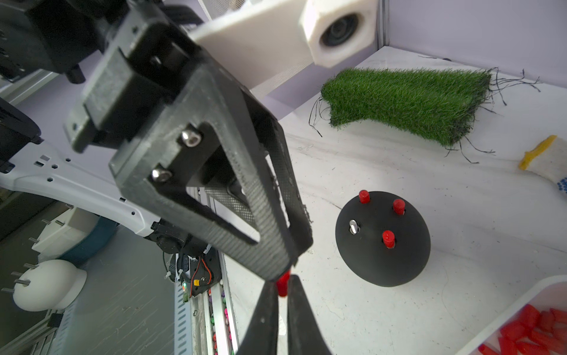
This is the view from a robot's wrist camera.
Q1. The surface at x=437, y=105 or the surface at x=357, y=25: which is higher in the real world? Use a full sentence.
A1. The one that's higher is the surface at x=357, y=25.

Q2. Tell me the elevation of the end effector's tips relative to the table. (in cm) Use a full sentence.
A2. To bring its tips level with the table, the hand must descend 26.8 cm.

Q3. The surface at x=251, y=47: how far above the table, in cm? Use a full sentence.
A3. Measured up from the table, the surface at x=251, y=47 is at 33.4 cm.

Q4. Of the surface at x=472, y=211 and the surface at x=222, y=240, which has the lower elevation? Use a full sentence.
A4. The one that's lower is the surface at x=472, y=211.

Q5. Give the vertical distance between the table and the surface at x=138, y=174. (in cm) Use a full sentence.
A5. Relative to the table, the height of the surface at x=138, y=174 is 33.0 cm.

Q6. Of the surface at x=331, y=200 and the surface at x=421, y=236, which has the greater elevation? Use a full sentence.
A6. Of the surface at x=331, y=200 and the surface at x=421, y=236, the surface at x=421, y=236 is higher.

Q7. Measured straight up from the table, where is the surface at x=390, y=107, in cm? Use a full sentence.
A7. Measured up from the table, the surface at x=390, y=107 is at 5.2 cm.

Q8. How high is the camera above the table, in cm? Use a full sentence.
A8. The lens's height over the table is 36.5 cm.

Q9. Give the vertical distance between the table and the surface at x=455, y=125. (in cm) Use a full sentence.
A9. Measured up from the table, the surface at x=455, y=125 is at 4.5 cm.

